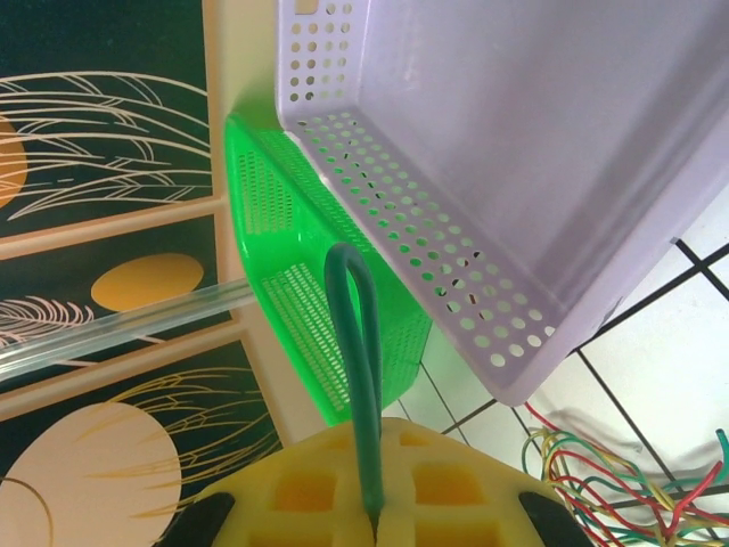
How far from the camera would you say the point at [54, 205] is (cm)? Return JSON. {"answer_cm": 54.9}
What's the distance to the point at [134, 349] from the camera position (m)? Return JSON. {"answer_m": 0.810}
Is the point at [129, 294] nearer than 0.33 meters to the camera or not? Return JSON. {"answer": false}
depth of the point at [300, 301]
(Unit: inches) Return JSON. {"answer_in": 25.0}
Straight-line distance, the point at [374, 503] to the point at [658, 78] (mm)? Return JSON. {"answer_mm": 236}
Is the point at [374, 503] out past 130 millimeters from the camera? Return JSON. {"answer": false}
